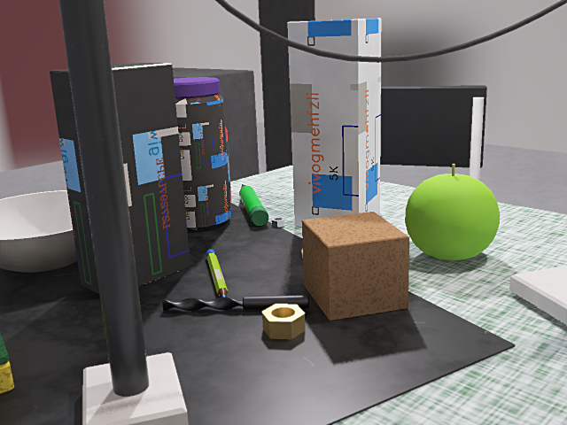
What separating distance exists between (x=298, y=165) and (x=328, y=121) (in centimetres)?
5.6

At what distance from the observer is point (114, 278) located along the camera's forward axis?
31.0 cm

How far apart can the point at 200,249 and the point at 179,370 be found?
0.215m

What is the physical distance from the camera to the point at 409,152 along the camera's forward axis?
1.785 metres

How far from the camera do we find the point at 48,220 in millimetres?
629

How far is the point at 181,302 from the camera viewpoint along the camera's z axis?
46.0 cm

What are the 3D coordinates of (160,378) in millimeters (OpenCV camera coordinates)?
(-69, 93, 346)

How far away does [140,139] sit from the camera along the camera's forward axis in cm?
48.3

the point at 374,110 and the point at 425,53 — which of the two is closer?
the point at 425,53

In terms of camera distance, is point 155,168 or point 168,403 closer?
point 168,403

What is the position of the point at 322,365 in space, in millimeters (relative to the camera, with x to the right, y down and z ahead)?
(24, 94, 381)

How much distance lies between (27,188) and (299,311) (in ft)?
14.056

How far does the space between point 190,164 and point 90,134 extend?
32.4cm

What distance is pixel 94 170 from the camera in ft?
0.964

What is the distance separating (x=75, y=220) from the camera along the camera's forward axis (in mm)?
492

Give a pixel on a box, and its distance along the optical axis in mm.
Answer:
[355, 265], 429 mm

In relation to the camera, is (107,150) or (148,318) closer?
(107,150)

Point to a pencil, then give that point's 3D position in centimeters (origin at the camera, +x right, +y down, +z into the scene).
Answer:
[216,274], at (-5.5, 5.1, 50.6)

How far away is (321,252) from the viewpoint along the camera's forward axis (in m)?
0.438
